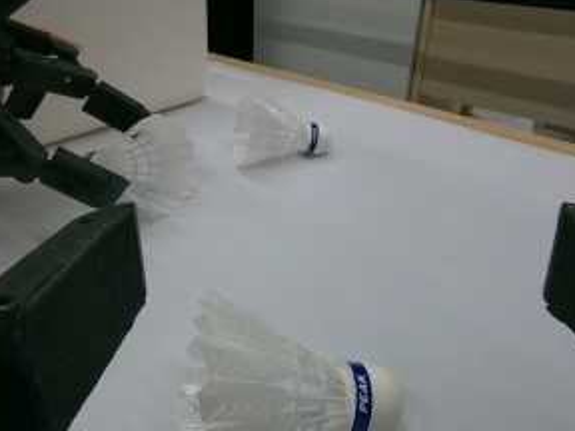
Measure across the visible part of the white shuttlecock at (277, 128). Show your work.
Real span: about 7.3 cm
Edges: (236, 128), (324, 128)
Span in pixels = 324 - 236 = 88 px
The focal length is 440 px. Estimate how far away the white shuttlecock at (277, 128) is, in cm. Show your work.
Depth = focal length * real span / span in pixels = 440 * 7.3 / 88 = 36.5 cm
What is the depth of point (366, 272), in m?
0.240
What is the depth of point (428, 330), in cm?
20.5
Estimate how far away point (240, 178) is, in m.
0.330
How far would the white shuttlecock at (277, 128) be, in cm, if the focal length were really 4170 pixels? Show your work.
Depth = focal length * real span / span in pixels = 4170 * 7.3 / 88 = 345.9 cm
